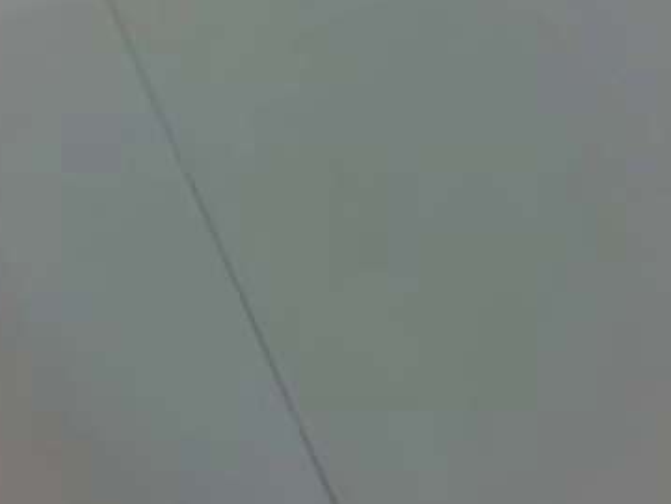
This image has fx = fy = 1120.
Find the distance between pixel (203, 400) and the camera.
71.5 centimeters
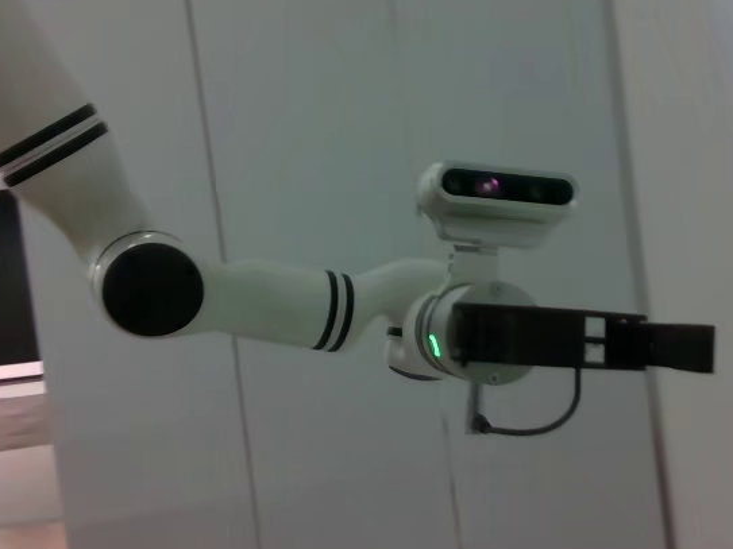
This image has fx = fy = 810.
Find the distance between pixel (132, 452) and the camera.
148.4 centimeters
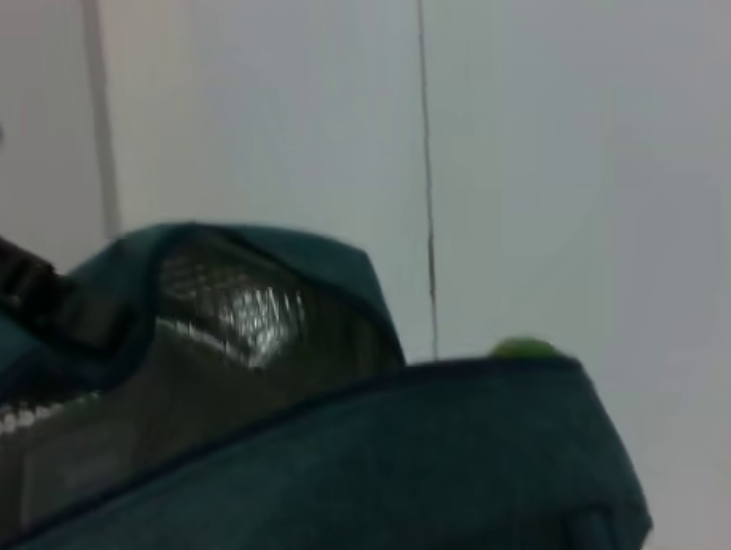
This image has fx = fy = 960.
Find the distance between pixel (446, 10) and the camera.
57.6 centimeters
